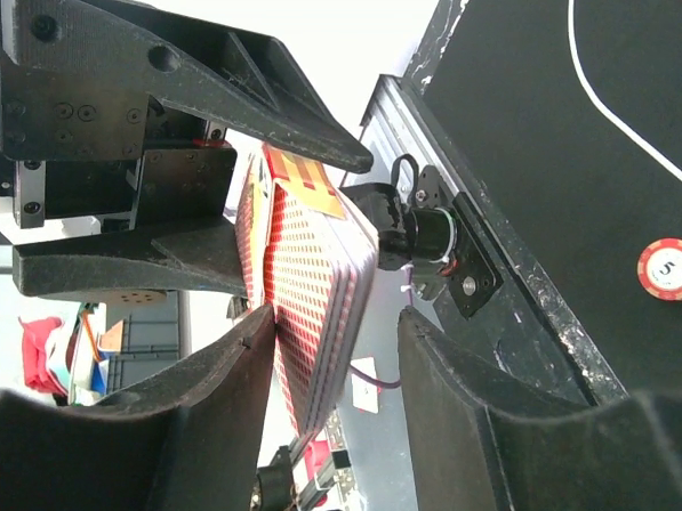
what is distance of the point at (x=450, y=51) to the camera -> ~547mm
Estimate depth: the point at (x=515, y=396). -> ~74mm
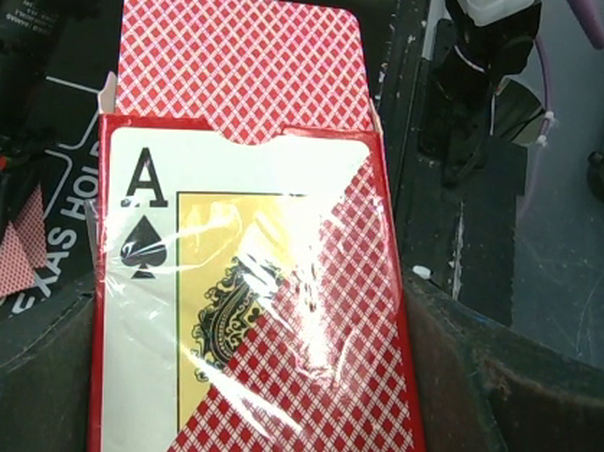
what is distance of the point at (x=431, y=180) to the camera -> ~571mm
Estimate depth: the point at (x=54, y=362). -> ~86mm
